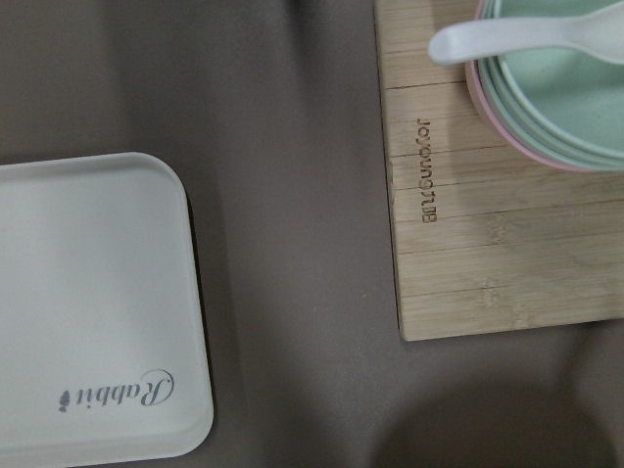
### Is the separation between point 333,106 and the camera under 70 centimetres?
Yes.

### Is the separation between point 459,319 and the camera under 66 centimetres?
Yes.

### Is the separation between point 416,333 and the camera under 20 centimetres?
No.

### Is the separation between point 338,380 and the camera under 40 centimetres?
Yes.

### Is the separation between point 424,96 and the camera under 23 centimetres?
No.

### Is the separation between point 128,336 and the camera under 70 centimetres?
Yes.

